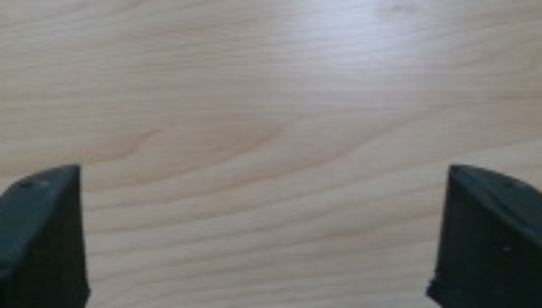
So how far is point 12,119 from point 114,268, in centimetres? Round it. Roughly 10 cm
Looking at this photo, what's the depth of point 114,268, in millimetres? Roughly 193 mm
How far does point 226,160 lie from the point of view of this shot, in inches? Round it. Roughly 9 in
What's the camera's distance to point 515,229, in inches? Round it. Roughly 3 in
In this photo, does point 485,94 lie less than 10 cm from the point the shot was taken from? No
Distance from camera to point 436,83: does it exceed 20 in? No
